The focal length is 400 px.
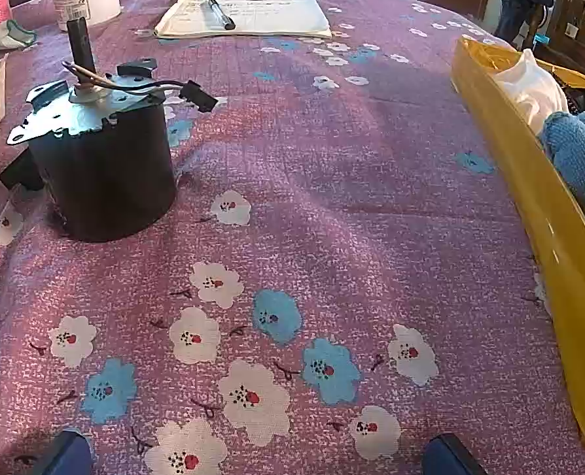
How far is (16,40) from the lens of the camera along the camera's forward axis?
38.0cm

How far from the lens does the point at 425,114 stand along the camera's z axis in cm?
26.0

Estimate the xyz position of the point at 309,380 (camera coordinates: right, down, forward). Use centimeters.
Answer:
(0.6, 4.4, 12.0)

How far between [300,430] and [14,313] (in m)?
0.12

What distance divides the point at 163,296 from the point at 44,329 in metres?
0.05

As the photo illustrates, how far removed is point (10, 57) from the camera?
1.213 ft

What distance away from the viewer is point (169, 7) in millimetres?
443

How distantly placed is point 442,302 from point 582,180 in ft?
0.28

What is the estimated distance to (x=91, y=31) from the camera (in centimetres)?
39.5

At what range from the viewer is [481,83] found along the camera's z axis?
0.800 feet

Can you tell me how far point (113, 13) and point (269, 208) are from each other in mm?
445

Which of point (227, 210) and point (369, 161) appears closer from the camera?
point (227, 210)

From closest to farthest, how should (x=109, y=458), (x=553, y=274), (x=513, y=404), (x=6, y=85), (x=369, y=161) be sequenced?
(x=109, y=458), (x=513, y=404), (x=553, y=274), (x=369, y=161), (x=6, y=85)

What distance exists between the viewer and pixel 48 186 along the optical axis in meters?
0.14

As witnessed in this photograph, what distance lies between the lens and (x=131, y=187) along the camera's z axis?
0.487ft

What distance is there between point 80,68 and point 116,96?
21mm

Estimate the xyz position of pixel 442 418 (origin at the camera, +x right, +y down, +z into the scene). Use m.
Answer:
(0.049, 0.055, 0.113)

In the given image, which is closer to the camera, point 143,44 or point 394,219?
point 394,219

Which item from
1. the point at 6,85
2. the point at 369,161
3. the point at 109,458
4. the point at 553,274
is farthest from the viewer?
the point at 6,85

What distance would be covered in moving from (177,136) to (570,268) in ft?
0.66

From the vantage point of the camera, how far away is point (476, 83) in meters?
0.25

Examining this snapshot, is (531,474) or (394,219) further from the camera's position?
(394,219)

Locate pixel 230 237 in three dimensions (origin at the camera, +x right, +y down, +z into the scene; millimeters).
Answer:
(-25, 0, 162)
